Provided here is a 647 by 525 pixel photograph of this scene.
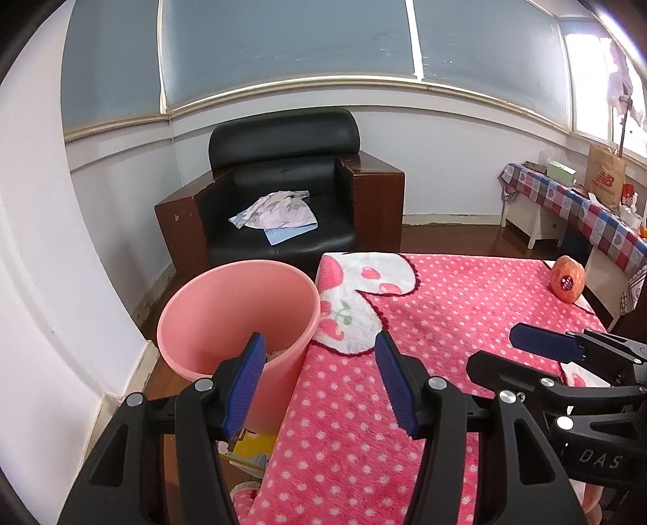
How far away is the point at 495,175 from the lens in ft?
4.644

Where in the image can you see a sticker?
[567, 279]

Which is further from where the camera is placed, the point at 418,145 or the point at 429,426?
the point at 418,145

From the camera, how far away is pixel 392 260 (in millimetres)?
411

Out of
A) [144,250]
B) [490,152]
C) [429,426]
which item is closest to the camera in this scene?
[429,426]

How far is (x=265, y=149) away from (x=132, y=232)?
809mm

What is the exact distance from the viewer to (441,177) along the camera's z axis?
4.775ft

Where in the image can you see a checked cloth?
(574, 202)

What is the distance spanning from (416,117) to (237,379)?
1.636m

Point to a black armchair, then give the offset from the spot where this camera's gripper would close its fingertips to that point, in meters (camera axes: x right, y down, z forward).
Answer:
(283,202), offset (-0.158, -0.330, 0.860)

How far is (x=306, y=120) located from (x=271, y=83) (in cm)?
33.2

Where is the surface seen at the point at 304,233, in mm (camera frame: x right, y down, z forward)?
(-61, -143, 862)

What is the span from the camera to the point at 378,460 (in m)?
0.170

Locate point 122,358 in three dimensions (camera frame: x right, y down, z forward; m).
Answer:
(-0.707, 0.297, 0.638)

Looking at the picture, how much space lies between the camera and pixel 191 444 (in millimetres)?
48

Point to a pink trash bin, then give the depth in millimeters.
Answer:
[239,311], 407 millimeters

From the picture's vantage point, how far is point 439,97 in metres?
1.102

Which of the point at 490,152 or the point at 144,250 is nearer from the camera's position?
the point at 144,250

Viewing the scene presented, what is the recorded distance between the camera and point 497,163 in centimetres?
136.1

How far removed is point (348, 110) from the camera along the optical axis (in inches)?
47.95

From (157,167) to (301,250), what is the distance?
1076 mm
